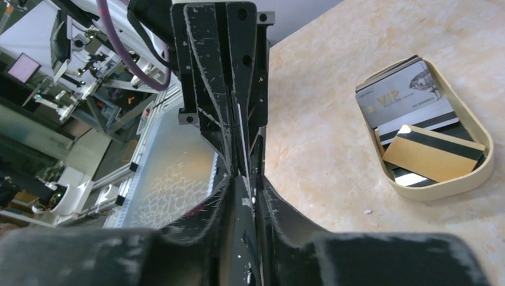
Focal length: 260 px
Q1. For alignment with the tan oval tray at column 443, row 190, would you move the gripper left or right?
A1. right

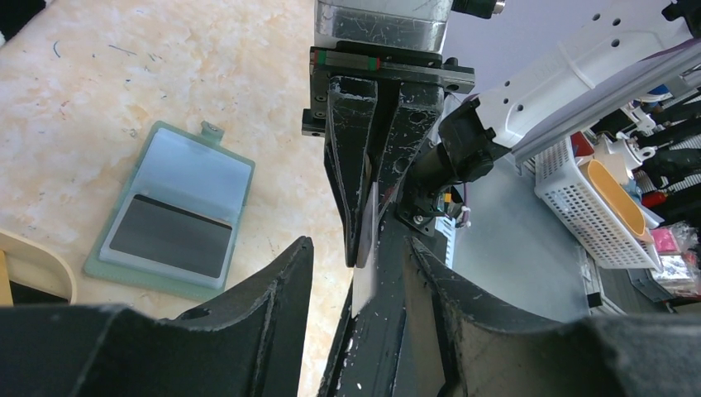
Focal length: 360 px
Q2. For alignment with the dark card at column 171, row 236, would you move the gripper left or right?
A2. left

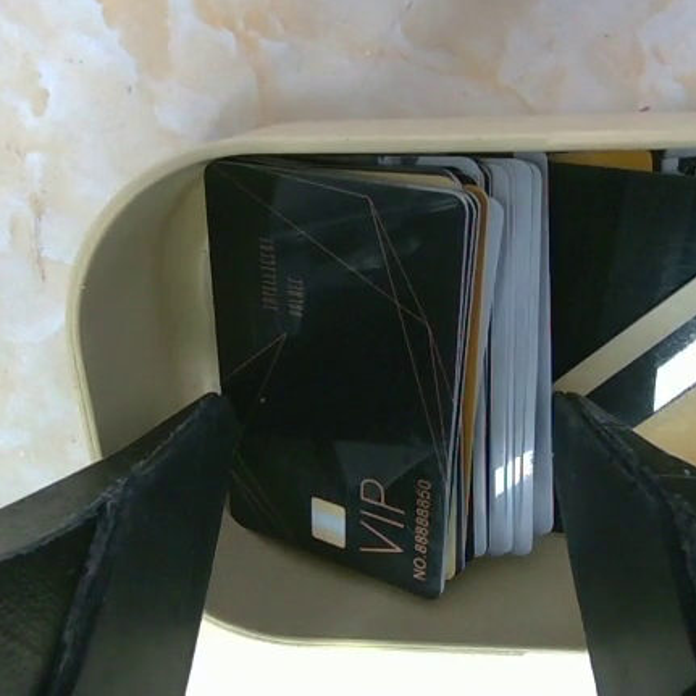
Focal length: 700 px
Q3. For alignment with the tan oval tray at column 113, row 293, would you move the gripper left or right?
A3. left

